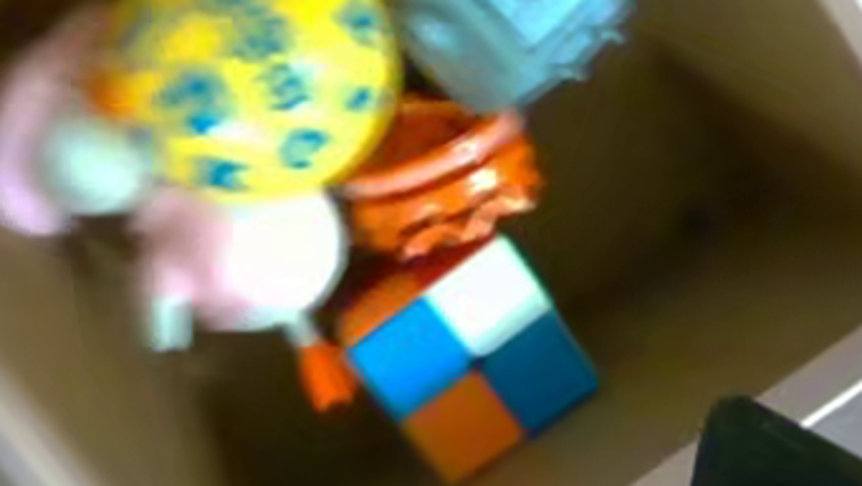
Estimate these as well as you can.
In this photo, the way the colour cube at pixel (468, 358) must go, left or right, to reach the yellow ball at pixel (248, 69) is left.
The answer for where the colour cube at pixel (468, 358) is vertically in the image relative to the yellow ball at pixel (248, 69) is down.
